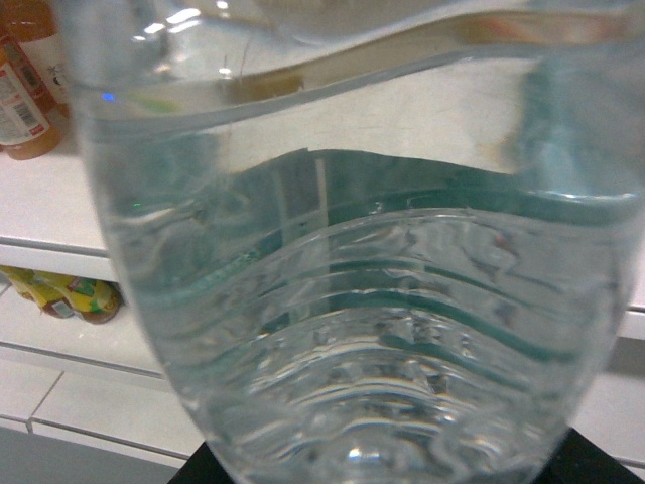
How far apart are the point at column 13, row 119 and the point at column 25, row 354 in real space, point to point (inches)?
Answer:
They're about 15.6 inches apart.
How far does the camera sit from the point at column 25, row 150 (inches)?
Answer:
Looks like 19.4 inches.
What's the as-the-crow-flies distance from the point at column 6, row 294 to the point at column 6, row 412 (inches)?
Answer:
Roughly 8.3 inches in a straight line.
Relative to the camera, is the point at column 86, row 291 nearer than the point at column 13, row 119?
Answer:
no
